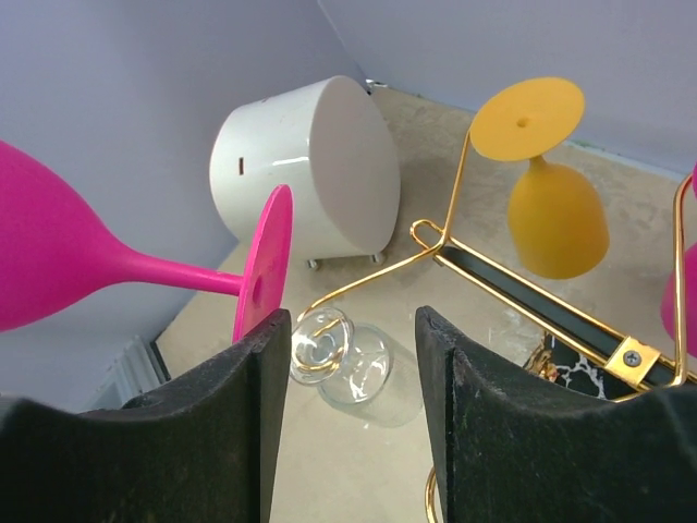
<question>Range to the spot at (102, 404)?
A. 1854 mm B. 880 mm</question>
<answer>B</answer>
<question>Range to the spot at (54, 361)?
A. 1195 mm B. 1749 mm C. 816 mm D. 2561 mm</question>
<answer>C</answer>
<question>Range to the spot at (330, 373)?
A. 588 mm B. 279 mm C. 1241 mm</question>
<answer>B</answer>
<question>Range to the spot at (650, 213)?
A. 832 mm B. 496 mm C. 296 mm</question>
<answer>B</answer>
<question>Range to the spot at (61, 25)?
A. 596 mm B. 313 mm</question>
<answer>A</answer>
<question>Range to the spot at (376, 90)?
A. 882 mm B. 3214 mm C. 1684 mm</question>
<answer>A</answer>
